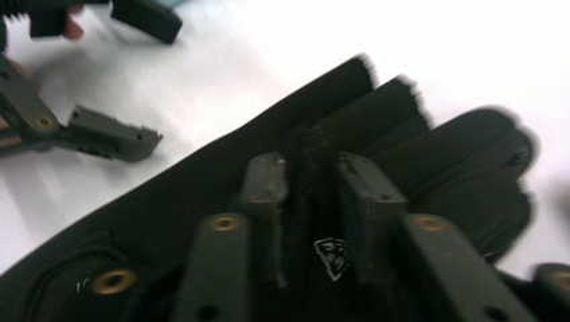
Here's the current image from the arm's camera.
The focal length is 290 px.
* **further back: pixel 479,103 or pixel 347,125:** pixel 479,103
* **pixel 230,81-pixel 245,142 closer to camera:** pixel 245,142
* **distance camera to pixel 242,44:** 199mm
